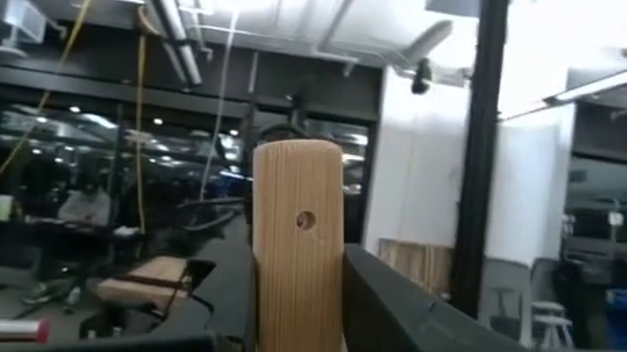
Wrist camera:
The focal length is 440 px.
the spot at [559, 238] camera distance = 4.45 m.
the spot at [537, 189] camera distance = 4.22 m.
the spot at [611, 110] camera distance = 4.83 m.
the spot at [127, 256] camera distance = 3.73 m.
